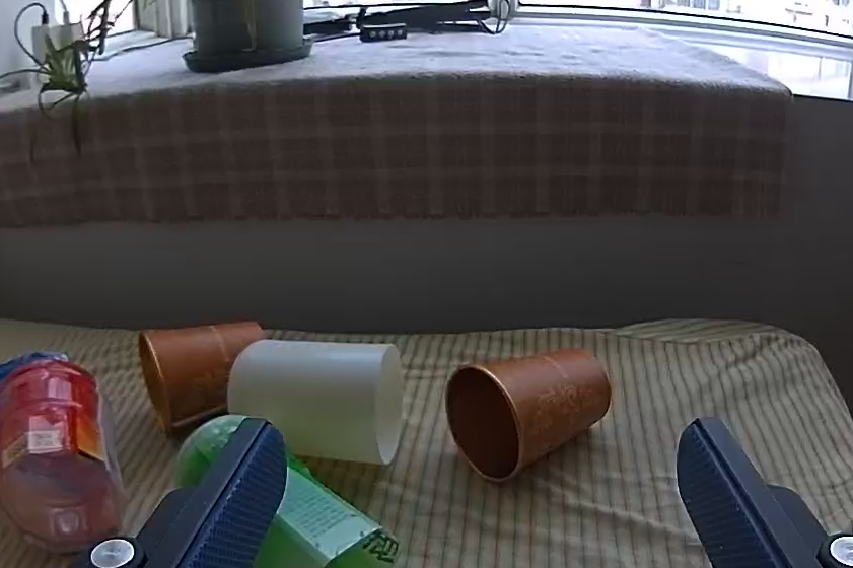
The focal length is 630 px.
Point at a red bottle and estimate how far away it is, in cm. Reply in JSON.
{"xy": [54, 458], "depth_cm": 25.5}
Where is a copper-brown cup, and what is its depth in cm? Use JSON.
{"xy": [527, 413], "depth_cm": 33.3}
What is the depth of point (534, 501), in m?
0.345
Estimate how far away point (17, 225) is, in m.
0.559
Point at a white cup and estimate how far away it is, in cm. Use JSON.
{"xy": [317, 403], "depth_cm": 33.9}
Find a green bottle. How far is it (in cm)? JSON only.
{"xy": [317, 540], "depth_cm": 24.8}
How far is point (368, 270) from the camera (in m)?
0.590
